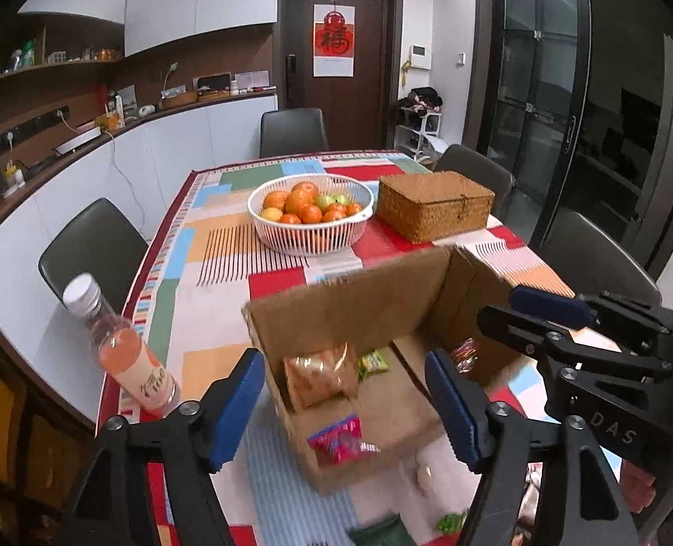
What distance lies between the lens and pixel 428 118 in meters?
1.87

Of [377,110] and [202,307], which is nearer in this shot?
[202,307]

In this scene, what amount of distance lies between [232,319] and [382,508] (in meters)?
0.33

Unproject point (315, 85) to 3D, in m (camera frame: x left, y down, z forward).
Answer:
(0.181, -1.528, 1.931)

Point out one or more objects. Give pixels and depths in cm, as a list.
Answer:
- pink drink bottle [133, 363]: 22.2 cm
- closed wicker box [433, 205]: 51.4 cm
- open cardboard box [348, 299]: 26.5 cm
- small green packet [373, 362]: 32.8 cm
- tan bread pack [318, 374]: 27.6 cm
- pink packet [339, 439]: 25.0 cm

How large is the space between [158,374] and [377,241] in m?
0.46

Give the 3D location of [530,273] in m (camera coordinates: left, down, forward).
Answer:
(-0.407, -0.001, 0.493)

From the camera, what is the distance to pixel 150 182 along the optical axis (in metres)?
1.47

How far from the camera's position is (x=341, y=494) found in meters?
0.22

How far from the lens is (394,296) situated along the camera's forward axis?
29.6 centimetres

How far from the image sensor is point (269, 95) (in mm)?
1523

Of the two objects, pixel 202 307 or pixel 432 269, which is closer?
pixel 432 269

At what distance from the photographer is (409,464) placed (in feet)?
0.80

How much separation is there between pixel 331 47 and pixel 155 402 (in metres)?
2.47

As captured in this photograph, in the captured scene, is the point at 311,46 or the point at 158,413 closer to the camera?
the point at 158,413

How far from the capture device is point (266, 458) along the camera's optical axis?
9.89 inches

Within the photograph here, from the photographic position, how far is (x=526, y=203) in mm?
1432

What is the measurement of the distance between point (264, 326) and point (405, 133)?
2.31 m
